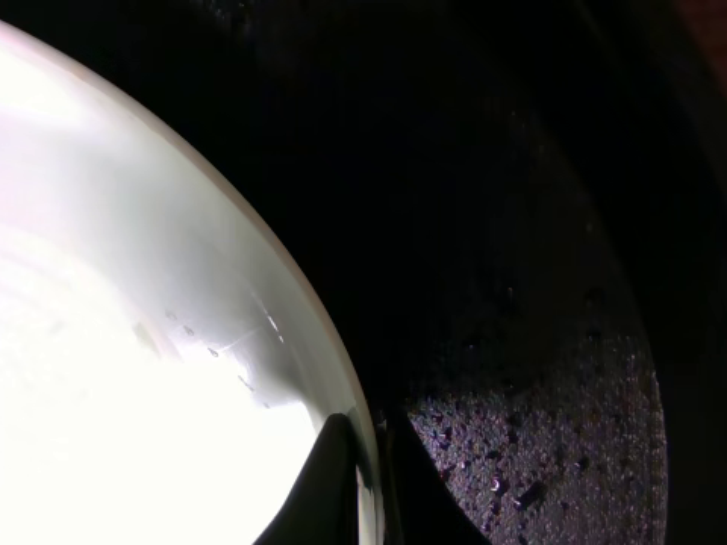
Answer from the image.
What's the camera depth reading for pixel <52, 211>? Give it in m. Answer in JSON.
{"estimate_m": 0.095}
Range to pixel <224, 509>? Give it in m. Answer in JSON.
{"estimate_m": 0.111}
How far into the scene is pixel <132, 308>, counting from the camera? Give it in m. Answer in JSON.
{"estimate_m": 0.100}
does the camera sit more than 0.16 metres from pixel <47, 488>
Answer in JSON.
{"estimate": false}
